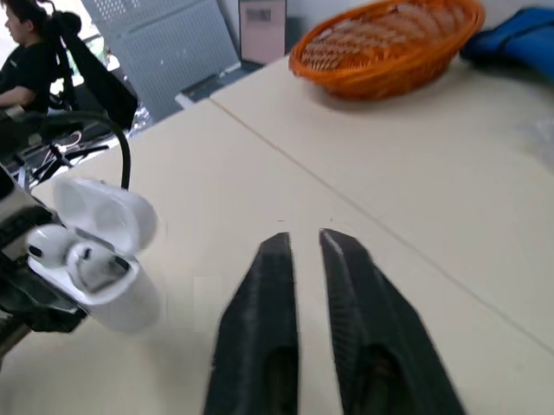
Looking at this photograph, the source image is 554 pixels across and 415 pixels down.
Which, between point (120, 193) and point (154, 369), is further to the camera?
point (154, 369)

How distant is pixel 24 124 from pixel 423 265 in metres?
0.31

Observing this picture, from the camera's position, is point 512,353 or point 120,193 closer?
point 120,193

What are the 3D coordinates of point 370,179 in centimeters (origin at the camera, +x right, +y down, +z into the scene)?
(10.6, -3.3, 39.6)

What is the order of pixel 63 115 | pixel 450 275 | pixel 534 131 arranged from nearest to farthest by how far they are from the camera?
pixel 63 115, pixel 450 275, pixel 534 131

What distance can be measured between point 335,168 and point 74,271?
1.126 ft

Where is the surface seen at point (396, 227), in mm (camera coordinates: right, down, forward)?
(116, 20, 333)

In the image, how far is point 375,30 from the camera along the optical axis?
62.1 cm

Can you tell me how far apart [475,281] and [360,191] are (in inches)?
6.06

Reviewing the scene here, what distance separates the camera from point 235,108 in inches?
25.65

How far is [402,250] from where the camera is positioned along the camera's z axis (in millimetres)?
312

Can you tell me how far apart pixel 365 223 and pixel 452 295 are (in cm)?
10.8

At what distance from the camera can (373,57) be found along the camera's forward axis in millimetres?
601

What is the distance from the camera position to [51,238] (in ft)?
0.45

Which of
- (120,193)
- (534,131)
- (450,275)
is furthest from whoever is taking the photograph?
(534,131)

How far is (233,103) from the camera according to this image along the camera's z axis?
67.1cm

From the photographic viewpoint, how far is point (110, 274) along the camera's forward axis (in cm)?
13.6

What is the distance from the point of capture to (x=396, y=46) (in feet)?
1.95

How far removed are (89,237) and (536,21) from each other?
22.35 inches

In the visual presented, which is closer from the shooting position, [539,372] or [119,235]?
[119,235]

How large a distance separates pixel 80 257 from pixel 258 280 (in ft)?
0.32

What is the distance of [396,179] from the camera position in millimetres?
384

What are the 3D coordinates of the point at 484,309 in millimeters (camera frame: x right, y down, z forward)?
(156, 78, 254)
